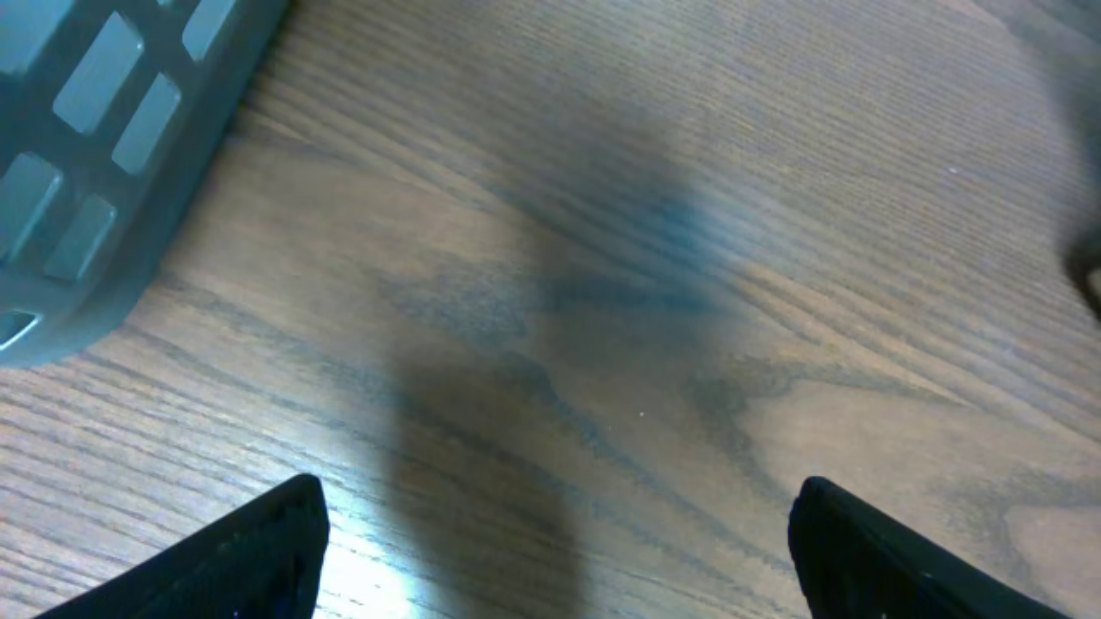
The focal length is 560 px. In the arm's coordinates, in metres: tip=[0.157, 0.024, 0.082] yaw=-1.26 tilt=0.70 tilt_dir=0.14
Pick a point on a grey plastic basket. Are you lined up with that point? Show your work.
Grey plastic basket: pixel (124, 69)
Going straight down, the gripper lands at: (509, 476)
Gap right in the picture: about -0.099 m
Gap up in the picture: about 0.096 m
Picture right, in the arm's axes = (cos(yaw), sin(yaw)) = (cos(-1.26), sin(-1.26)) = (0.306, -0.952)
Picture up, in the arm's axes = (-sin(yaw), cos(yaw)) = (0.952, 0.306)
Move = gap right * picture right + gap up * picture up = -0.099 * (0.306, -0.952) + 0.096 * (0.952, 0.306) = (0.061, 0.124) m
Target = tip + move = (0.157, 0.024) + (0.061, 0.124) = (0.218, 0.148) m
Length of the move = sqrt(0.061^2 + 0.124^2) = 0.138 m
Lined up (within 0.02 m)? 0.138 >= 0.02, so no
